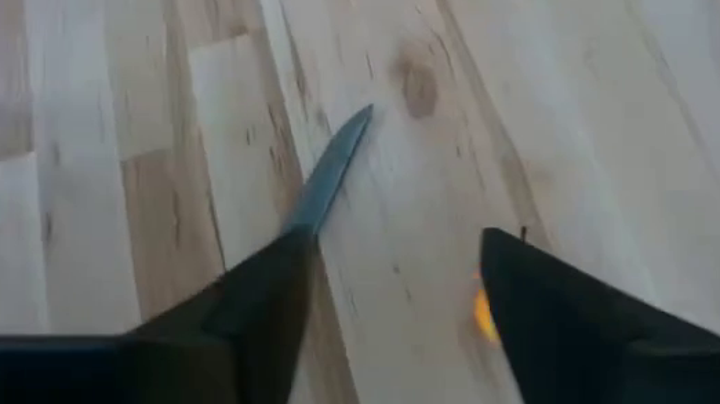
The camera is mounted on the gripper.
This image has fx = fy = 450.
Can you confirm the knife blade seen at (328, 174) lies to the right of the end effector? No.
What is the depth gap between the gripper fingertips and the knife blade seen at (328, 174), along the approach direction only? 10.2 centimeters.
